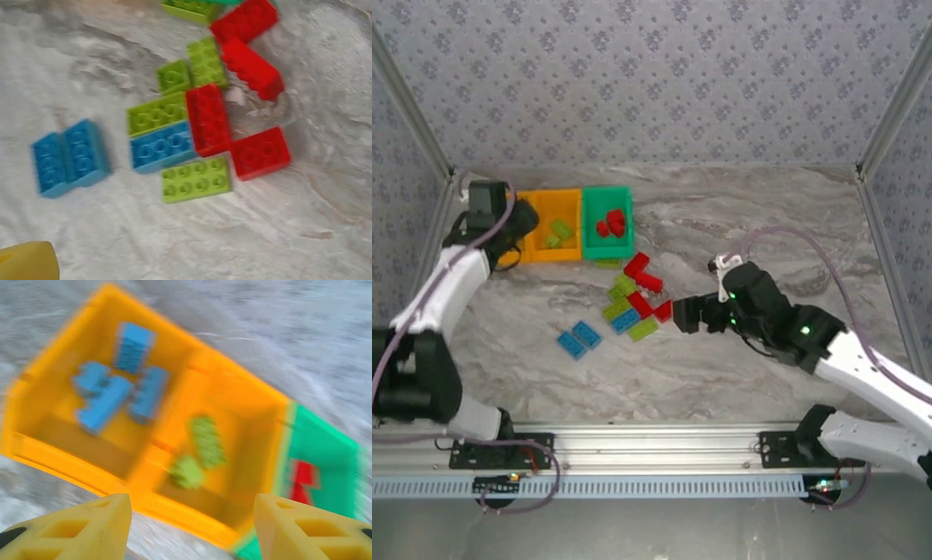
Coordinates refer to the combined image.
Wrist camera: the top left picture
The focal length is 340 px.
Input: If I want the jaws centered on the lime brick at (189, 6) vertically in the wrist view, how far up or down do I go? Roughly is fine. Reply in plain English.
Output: The up/down move of the end effector in its own frame that lines it up with the lime brick at (189, 6) is 3 cm up.
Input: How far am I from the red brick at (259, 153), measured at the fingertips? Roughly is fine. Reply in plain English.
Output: The red brick at (259, 153) lies roughly 20 cm from the fingertips.
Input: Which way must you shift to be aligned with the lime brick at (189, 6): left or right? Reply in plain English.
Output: With respect to the fingers, the lime brick at (189, 6) is located on the left.
